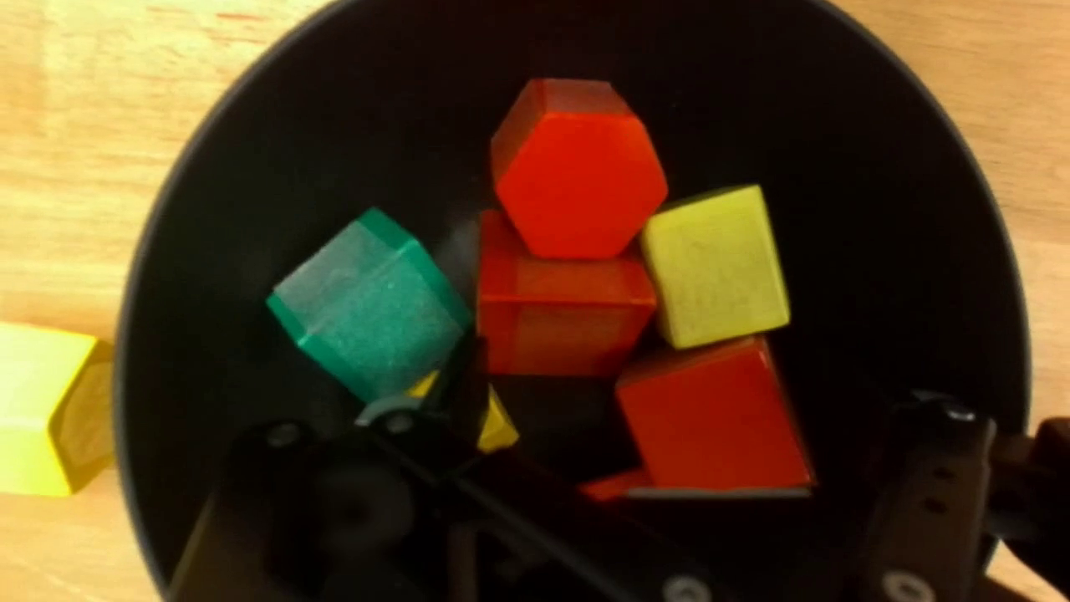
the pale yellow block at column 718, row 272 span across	2.8 cm
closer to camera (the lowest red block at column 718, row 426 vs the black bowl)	the black bowl
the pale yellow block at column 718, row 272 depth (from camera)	14.2 cm
